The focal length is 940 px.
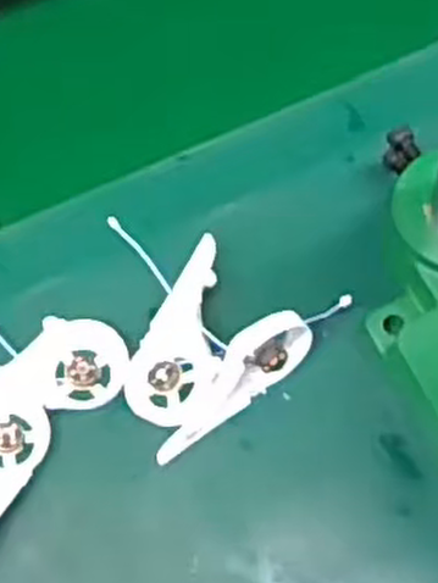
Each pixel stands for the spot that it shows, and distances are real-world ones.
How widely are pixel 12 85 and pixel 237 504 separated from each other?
27.8 centimetres

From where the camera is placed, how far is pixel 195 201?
20.10 inches

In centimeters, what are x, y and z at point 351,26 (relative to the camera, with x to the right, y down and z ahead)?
(7.5, -14.9, 54.5)

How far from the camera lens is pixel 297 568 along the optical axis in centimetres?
43.7

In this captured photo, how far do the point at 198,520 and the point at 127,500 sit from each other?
3.6cm

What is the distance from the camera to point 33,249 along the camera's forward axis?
502 mm

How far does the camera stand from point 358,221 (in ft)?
1.621

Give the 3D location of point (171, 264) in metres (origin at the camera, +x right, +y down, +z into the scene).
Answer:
(-0.025, -0.014, 0.492)

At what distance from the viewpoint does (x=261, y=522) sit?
1.465ft

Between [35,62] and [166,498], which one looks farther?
[35,62]

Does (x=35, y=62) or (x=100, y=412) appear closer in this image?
(x=100, y=412)

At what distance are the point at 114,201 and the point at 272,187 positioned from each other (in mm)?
85

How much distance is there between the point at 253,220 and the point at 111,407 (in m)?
0.126

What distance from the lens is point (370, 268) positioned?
0.480 meters

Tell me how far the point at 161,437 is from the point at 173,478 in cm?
2.1

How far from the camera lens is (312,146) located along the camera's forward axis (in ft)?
1.696

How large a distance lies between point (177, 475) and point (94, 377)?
2.61 inches

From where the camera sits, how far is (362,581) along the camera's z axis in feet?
1.418

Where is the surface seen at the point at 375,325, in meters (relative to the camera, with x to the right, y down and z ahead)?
(0.078, 0.017, 0.467)

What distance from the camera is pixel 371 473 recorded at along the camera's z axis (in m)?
0.453
